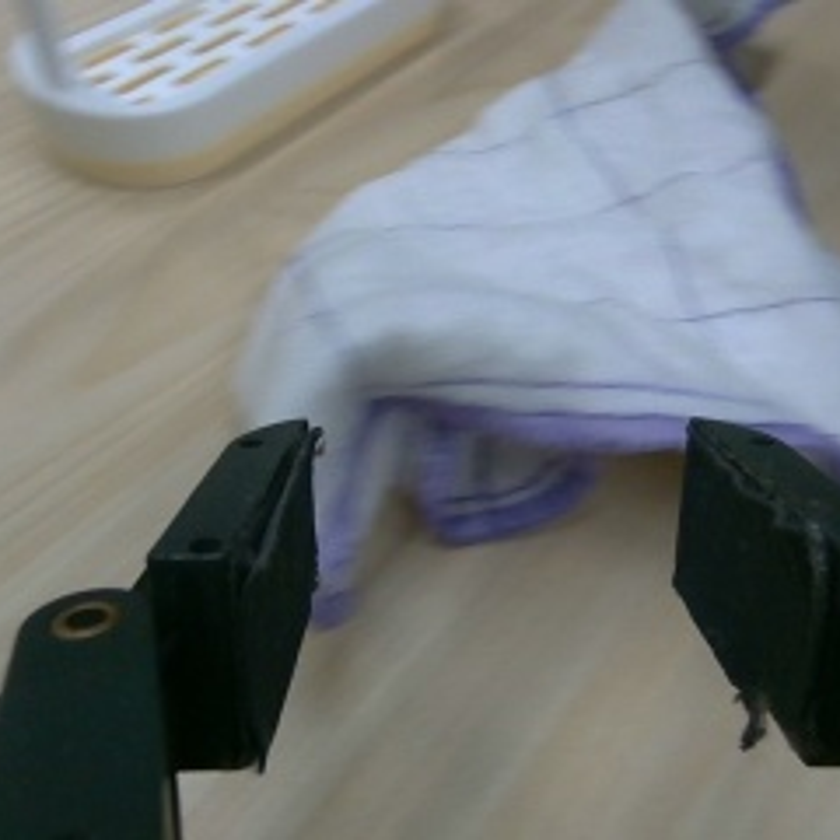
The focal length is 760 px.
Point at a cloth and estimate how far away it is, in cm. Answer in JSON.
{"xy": [610, 295], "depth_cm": 16.8}
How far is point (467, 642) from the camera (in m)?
0.153
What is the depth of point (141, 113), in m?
0.203
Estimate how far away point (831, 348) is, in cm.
15.9
